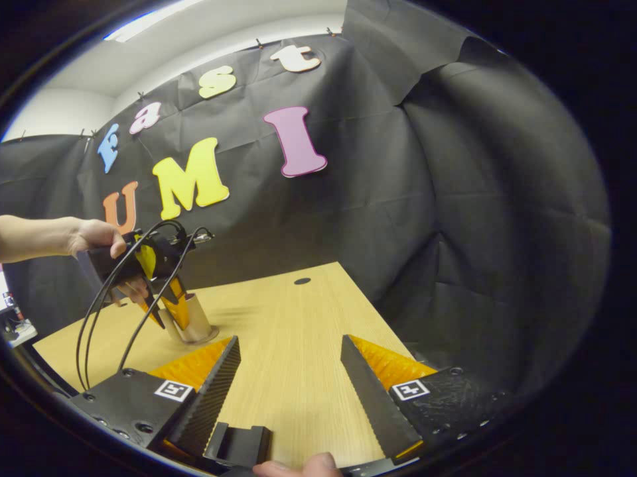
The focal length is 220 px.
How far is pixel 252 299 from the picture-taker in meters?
0.589

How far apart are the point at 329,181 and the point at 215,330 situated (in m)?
0.629

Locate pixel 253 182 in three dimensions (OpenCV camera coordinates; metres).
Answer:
(-0.235, -0.236, 0.730)

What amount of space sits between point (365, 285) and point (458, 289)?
36.4 centimetres

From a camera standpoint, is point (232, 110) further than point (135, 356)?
Yes

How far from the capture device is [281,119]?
0.681 metres

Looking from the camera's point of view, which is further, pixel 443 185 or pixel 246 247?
pixel 246 247

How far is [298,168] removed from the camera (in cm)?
70.3

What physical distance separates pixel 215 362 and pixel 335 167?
0.729m

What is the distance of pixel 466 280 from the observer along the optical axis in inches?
23.43

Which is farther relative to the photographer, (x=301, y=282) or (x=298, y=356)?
(x=301, y=282)

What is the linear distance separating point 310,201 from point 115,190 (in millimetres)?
1136

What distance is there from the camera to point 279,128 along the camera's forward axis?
27.00 inches

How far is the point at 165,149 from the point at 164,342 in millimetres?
949

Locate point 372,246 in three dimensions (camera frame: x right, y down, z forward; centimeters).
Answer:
(19.4, 3.0, 74.4)

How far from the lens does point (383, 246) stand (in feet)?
2.406

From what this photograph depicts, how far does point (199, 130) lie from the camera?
737 mm

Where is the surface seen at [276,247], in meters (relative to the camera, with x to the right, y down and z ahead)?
(-0.156, 0.038, 0.781)

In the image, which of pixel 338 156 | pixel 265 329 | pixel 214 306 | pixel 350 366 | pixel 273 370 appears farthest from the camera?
pixel 338 156

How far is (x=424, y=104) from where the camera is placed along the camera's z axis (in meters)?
0.512

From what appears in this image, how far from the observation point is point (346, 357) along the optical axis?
0.129 meters

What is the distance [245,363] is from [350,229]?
0.594 m

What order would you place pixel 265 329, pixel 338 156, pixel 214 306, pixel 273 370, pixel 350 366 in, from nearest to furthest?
pixel 350 366
pixel 273 370
pixel 265 329
pixel 214 306
pixel 338 156
